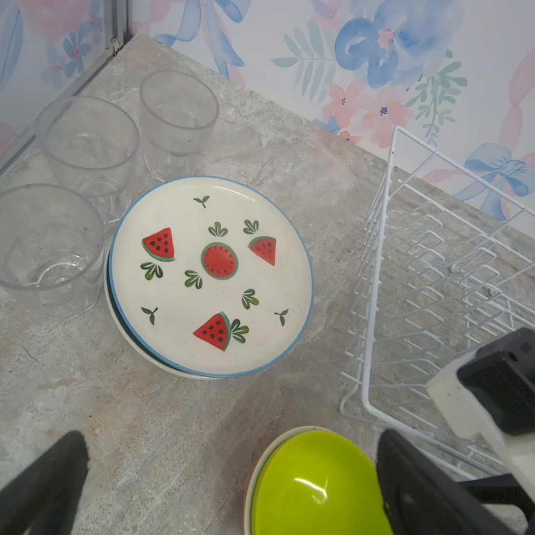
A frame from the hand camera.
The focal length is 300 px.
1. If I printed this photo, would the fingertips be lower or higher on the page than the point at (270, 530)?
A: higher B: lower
A: higher
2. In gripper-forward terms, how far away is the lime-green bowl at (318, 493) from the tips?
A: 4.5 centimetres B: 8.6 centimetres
B: 8.6 centimetres
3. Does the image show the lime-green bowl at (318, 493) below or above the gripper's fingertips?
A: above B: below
B: below
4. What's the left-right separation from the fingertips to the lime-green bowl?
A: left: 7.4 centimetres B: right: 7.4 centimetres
B: right: 7.4 centimetres
